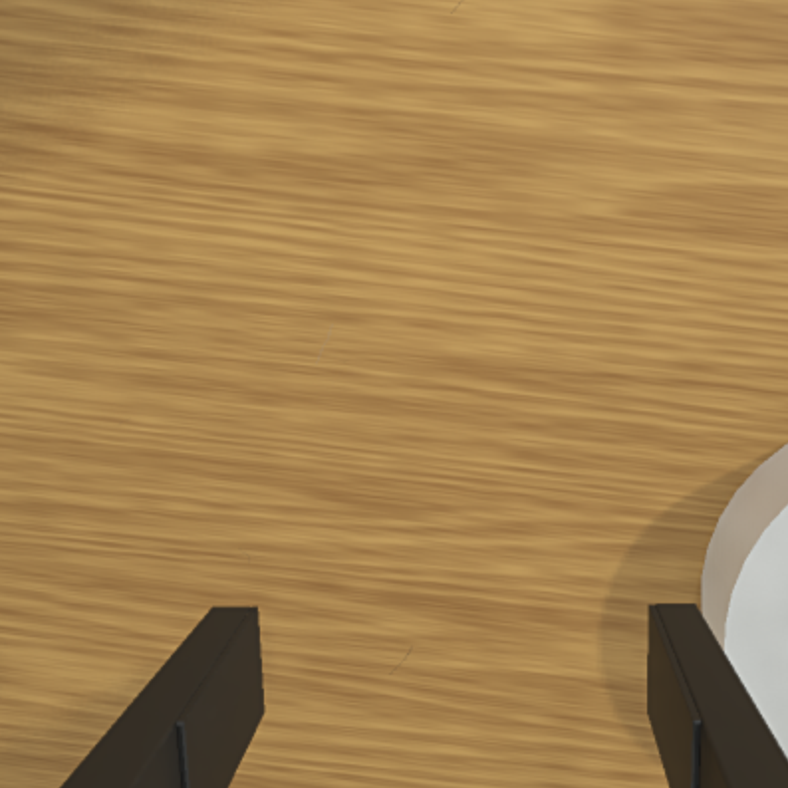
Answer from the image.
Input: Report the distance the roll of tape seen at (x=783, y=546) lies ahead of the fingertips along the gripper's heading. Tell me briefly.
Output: Around 58 mm to go.
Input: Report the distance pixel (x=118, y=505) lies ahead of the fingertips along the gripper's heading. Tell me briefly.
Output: Around 85 mm to go.
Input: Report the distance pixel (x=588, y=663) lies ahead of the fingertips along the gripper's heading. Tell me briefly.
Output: Around 85 mm to go.
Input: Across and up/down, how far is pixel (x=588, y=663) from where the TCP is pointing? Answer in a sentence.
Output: Shift it 35 mm to the right and 57 mm down.
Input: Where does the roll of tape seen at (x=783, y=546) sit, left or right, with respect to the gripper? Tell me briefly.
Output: Right, that's it.
